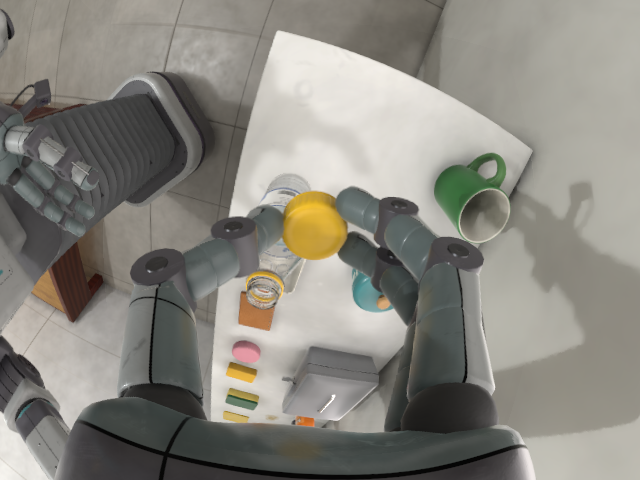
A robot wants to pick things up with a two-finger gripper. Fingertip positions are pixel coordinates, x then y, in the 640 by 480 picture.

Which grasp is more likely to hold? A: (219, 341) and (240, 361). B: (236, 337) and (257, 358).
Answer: B

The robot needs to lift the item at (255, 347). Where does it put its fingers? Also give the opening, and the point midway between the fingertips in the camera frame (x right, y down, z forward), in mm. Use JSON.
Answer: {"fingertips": [[228, 343], [265, 353]], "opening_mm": 87, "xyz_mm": [-167, 249, 585]}

